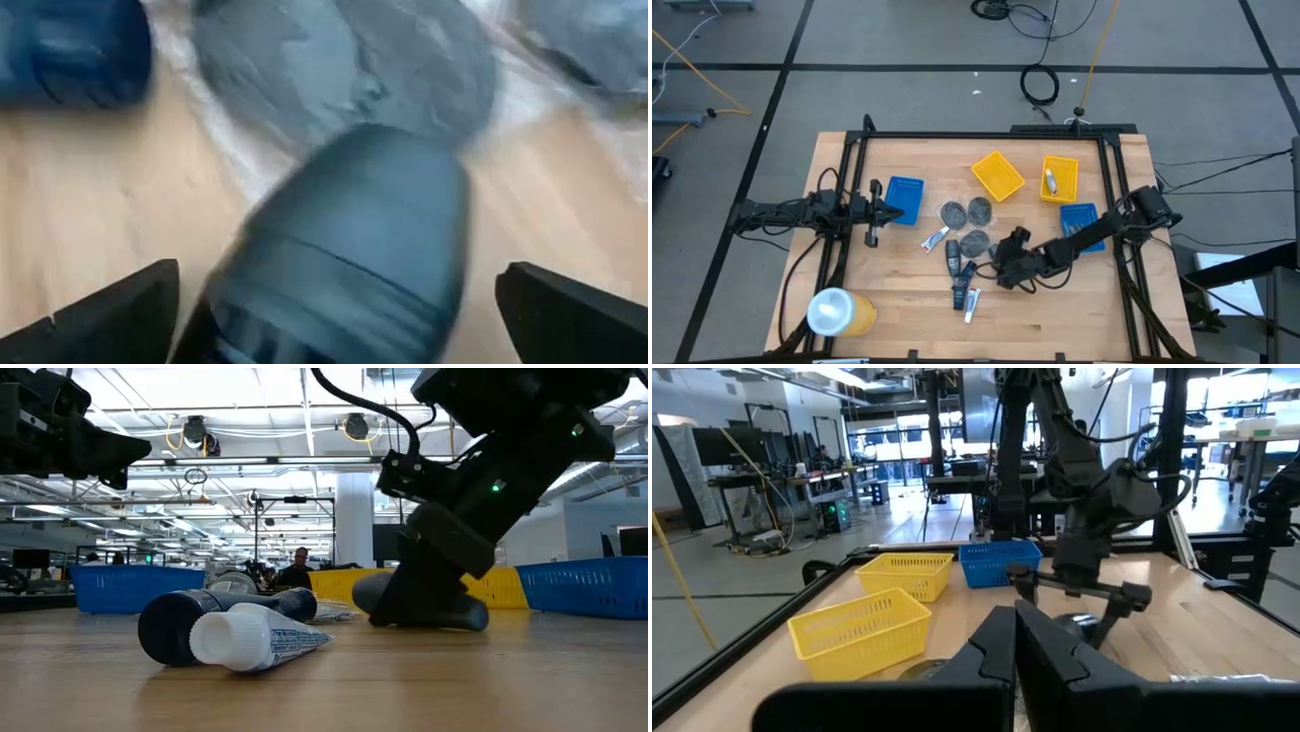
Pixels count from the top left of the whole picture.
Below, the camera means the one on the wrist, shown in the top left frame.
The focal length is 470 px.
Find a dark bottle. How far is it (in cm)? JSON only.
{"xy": [332, 296], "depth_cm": 8.2}
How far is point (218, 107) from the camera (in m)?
0.130
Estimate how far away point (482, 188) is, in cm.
12.7
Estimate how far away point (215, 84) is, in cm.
13.1
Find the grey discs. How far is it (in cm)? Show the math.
Location: (346, 47)
Opposite edges: (193, 49), (492, 49)
Apparent span = 492 - 193 = 299 px
Real span: about 9.0 cm
Depth = focal length * real span / apparent span = 470 * 9.0 / 299 = 14.1 cm
